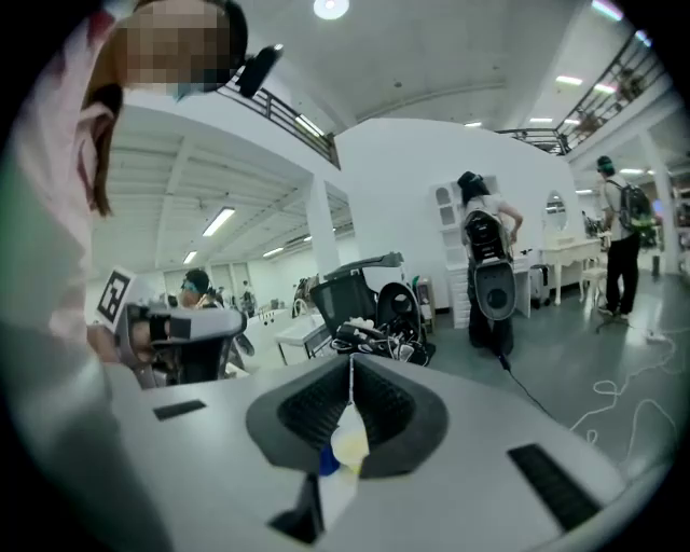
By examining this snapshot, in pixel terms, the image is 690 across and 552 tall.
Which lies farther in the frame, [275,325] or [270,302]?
[270,302]

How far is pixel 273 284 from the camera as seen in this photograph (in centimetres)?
537.4

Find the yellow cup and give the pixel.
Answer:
(349, 442)

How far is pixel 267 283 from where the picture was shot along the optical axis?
17.563ft

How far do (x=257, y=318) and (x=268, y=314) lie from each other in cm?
31.5

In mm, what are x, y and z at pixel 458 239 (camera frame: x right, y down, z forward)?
(1430, -458, 1913)

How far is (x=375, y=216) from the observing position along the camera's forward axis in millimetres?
2543

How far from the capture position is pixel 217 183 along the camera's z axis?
5.511 feet

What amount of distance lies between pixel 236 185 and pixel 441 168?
3026 mm

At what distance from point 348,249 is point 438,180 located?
329.9 cm

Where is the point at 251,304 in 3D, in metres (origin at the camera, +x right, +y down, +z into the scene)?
(-3.272, 0.999, 4.783)

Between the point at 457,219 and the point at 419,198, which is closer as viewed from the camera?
the point at 457,219

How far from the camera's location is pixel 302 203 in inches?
119.71

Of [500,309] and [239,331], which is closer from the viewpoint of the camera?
[239,331]

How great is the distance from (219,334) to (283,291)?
5.739 m

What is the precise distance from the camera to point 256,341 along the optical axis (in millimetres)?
2965

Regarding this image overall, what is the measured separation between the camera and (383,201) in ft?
8.028

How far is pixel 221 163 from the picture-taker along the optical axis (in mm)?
1383
